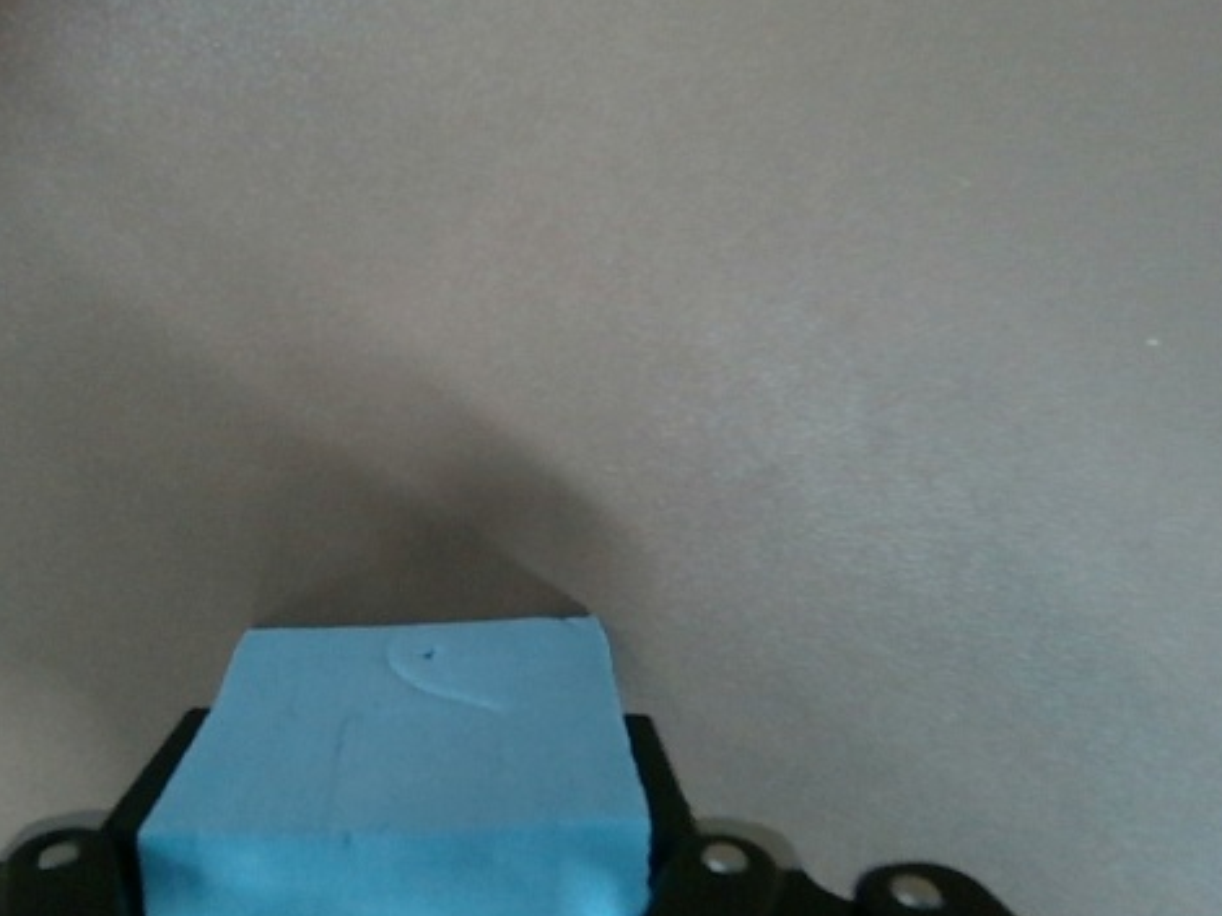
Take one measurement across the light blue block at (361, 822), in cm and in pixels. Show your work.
Actual size: about 5.8 cm
Edges: (149, 822), (647, 822)
Apparent size = 647 - 149 = 498 px
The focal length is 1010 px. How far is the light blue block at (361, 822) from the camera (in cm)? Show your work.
Distance from the camera = focal length * actual size / apparent size = 1010 * 5.8 / 498 = 11.8 cm
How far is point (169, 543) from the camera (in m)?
0.169
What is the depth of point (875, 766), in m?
0.179
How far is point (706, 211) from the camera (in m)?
0.159
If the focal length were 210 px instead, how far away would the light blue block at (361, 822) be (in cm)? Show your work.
Distance from the camera = focal length * actual size / apparent size = 210 * 5.8 / 498 = 2.4 cm
